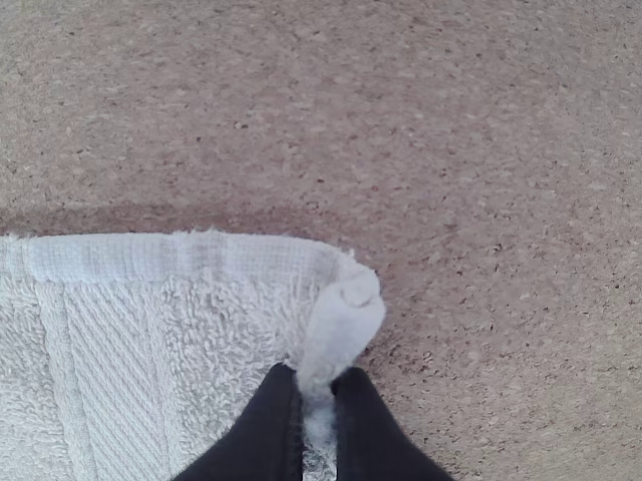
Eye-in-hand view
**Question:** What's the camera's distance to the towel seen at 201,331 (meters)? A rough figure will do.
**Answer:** 0.10

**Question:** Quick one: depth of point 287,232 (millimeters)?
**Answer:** 97

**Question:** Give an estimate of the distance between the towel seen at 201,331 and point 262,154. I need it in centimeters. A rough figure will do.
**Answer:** 3

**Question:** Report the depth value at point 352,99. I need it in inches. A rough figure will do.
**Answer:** 4

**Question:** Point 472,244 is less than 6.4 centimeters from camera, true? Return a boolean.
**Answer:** false

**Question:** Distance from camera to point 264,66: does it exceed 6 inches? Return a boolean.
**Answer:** false

